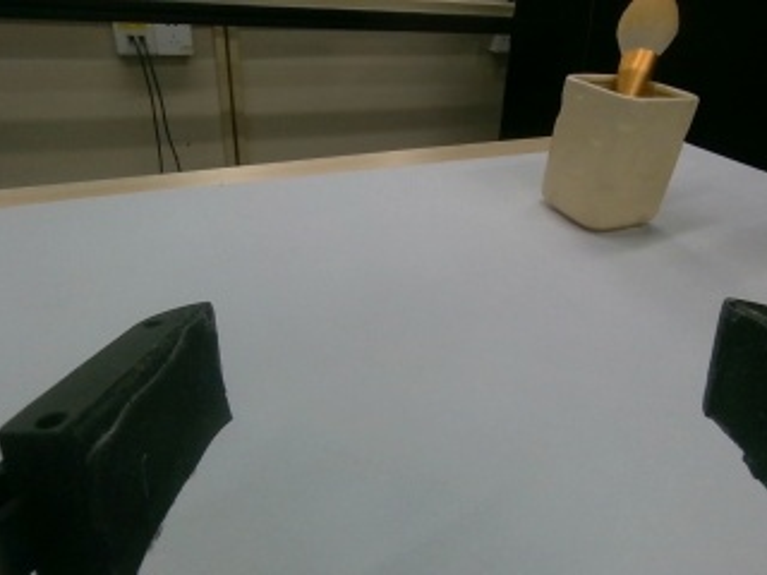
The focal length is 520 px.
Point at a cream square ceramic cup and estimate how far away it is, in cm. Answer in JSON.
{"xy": [619, 132], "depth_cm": 38.0}
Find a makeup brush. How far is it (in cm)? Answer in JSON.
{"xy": [638, 25], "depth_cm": 40.6}
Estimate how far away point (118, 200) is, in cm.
39.7
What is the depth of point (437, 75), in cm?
171.6
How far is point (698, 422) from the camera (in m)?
0.25
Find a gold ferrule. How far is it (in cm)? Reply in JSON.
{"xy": [636, 58], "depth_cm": 40.6}
